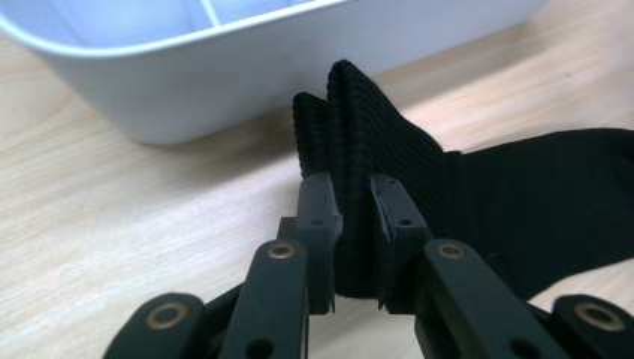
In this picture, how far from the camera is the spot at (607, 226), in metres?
Close to 0.189 meters.
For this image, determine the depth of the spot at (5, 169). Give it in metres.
Around 0.147 meters.
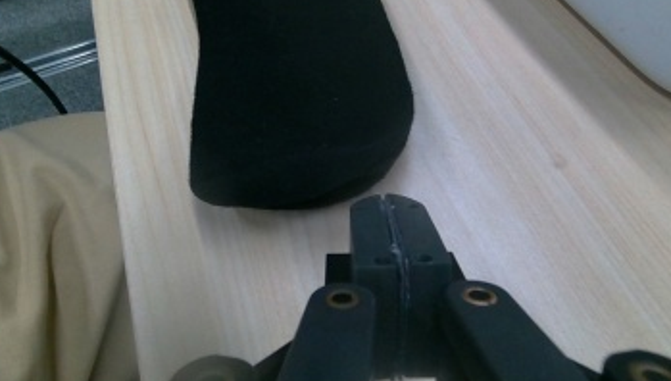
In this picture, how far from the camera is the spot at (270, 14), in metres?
Close to 0.188 meters.
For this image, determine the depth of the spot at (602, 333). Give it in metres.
Around 0.115 meters.
